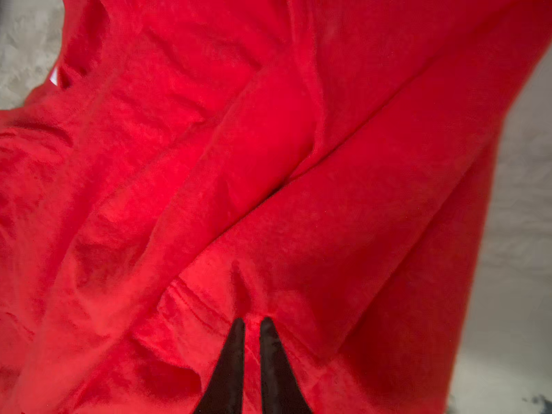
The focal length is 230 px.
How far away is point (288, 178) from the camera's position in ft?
0.426

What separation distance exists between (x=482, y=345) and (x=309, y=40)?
0.520 feet

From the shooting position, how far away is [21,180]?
171mm

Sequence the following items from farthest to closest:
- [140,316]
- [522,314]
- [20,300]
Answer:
[20,300]
[140,316]
[522,314]

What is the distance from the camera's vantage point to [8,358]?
7.30 inches

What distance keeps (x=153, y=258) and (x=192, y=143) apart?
6.7 cm

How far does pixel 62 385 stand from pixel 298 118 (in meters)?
0.219

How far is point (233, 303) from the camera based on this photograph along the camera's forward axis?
0.386 feet

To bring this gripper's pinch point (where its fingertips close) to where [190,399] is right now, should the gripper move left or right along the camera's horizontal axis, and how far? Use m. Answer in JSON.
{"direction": "left", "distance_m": 0.041}

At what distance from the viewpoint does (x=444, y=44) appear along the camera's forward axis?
0.114m

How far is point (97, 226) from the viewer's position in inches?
5.59

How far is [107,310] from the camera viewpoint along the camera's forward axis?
13.0 centimetres

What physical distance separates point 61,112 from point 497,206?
0.291 metres

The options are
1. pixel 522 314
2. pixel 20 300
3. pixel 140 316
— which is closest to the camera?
pixel 522 314

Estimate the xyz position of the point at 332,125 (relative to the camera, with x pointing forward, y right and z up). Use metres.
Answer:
(0.121, 0.027, 0.039)

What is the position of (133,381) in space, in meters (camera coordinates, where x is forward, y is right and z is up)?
(0.142, -0.092, -0.105)

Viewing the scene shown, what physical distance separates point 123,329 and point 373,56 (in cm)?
19.9

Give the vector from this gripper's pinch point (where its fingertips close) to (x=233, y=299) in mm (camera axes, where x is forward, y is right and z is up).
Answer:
(24, -11, 5)

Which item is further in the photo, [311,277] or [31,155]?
[31,155]

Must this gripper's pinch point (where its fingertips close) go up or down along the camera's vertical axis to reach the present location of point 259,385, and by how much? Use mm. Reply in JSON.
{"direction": "down", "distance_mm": 34}

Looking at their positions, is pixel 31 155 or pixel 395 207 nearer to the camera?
pixel 395 207

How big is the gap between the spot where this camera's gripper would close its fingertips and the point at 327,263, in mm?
48

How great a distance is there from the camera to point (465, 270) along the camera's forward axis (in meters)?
0.118

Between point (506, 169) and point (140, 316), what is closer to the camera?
point (506, 169)

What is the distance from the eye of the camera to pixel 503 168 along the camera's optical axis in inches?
4.50

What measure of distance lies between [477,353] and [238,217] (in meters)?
0.125

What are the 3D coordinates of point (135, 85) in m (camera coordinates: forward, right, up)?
(0.149, -0.097, 0.078)
